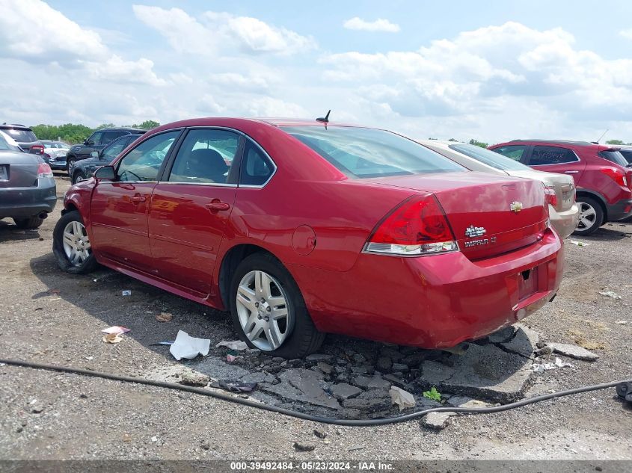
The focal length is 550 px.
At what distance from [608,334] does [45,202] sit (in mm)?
6925

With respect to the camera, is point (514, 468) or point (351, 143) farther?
point (351, 143)

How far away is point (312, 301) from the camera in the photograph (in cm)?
330

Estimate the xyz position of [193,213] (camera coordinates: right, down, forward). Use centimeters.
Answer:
(-89, -17, 402)

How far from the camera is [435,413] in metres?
2.97

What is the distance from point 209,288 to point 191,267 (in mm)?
243

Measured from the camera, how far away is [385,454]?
264 centimetres

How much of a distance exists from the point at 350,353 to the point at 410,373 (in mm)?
452

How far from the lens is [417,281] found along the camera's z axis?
2838 mm

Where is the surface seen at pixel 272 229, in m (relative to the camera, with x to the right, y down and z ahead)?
(-0.27, -0.04, 3.42)

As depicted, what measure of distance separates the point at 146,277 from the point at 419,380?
8.38 feet

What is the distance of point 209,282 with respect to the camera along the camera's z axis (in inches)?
158

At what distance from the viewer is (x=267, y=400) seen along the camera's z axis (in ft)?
10.3

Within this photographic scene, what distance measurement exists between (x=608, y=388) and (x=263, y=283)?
7.33 ft

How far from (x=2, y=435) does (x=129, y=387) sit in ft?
2.35

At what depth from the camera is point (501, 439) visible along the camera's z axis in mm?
2801

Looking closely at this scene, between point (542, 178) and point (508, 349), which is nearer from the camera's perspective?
point (508, 349)

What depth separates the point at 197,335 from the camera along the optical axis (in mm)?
4129

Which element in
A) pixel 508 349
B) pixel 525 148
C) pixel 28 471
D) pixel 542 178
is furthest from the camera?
pixel 525 148

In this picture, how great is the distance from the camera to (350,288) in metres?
3.08

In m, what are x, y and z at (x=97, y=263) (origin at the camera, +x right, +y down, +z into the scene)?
(-2.25, 0.28, 5.68)

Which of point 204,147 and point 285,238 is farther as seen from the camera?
point 204,147

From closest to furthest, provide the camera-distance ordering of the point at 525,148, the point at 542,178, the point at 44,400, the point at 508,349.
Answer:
the point at 44,400 → the point at 508,349 → the point at 542,178 → the point at 525,148
